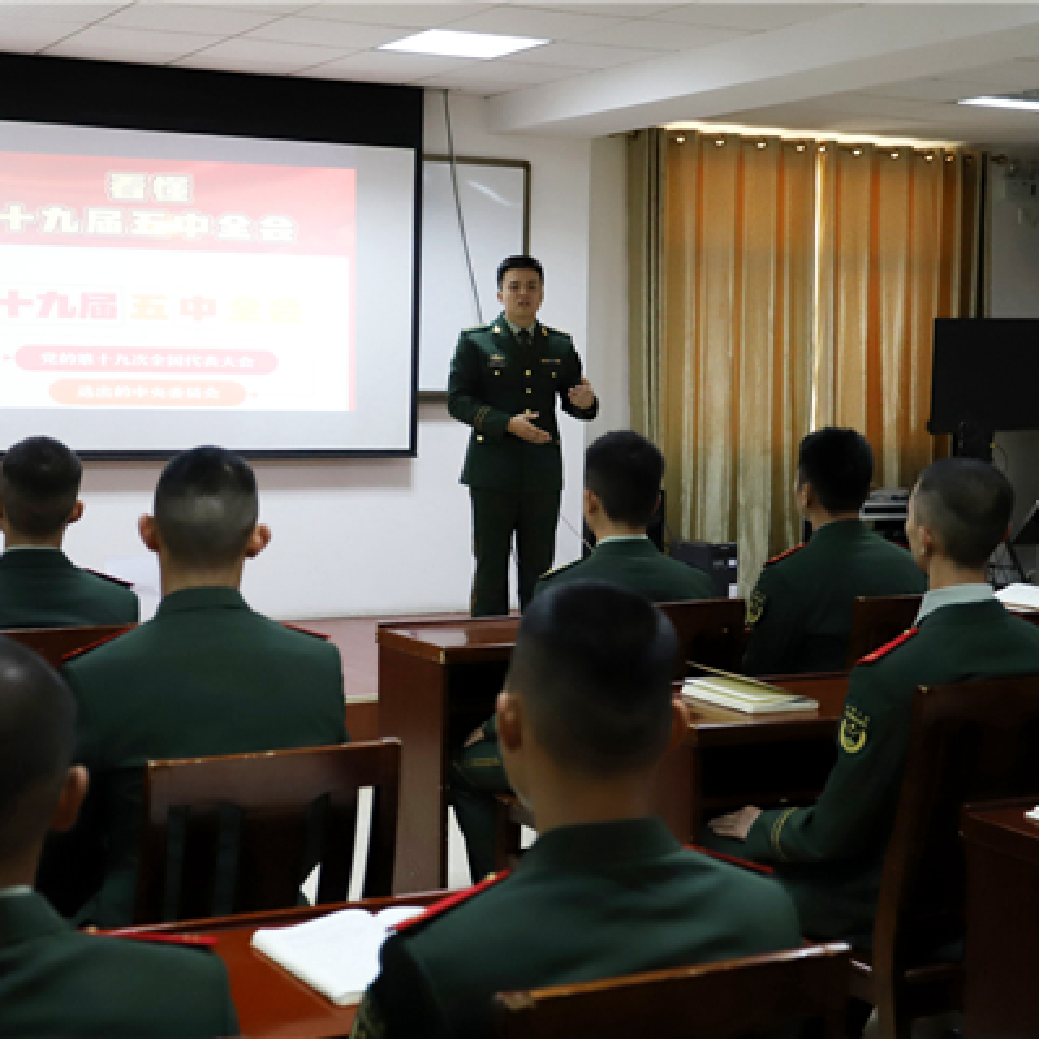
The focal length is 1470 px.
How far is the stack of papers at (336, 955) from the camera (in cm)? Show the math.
Endpoints: (251, 944), (422, 907)
True size ≈ 17.8 cm
Size in pixels = √((422 - 251)² + (944 - 907)²) = 175 px
Distance = focal length · true size / size in pixels = 1470 · 17.8 / 175 = 149.5 cm
